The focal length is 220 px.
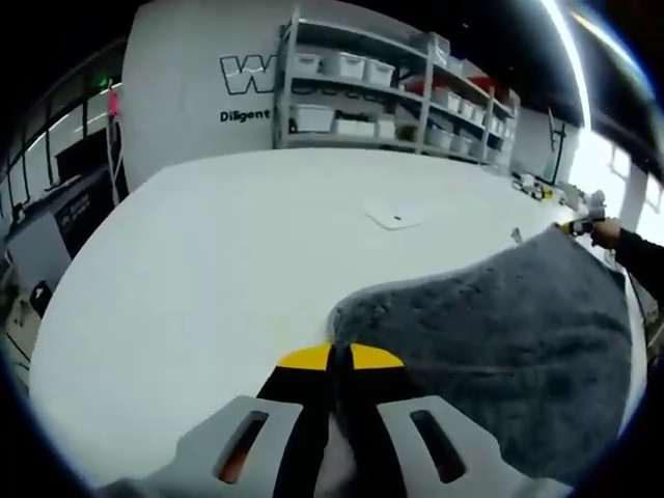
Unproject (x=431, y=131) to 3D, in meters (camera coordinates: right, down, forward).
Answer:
(1.318, -1.617, 2.520)

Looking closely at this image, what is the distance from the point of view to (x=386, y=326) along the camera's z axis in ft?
0.42

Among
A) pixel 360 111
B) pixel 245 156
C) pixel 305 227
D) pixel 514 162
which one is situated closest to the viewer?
pixel 305 227

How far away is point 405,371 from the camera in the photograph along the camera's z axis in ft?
0.25

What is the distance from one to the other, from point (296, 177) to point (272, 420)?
15.96 inches

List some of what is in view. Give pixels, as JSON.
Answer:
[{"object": "grey towel", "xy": [508, 333]}]

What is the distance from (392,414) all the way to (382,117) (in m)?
2.78

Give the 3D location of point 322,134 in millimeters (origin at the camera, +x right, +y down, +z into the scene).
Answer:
(-124, -1063, 1856)

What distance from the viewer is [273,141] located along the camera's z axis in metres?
2.13

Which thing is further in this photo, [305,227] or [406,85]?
[406,85]

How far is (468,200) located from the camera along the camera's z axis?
0.41 m

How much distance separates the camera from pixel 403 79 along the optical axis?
220.4 centimetres

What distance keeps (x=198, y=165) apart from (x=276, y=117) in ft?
6.07

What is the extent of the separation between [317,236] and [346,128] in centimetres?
220.0

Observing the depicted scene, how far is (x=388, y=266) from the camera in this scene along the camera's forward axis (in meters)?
0.19

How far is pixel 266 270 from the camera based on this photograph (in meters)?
0.18

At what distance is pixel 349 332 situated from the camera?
123 mm

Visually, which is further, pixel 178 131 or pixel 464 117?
pixel 464 117
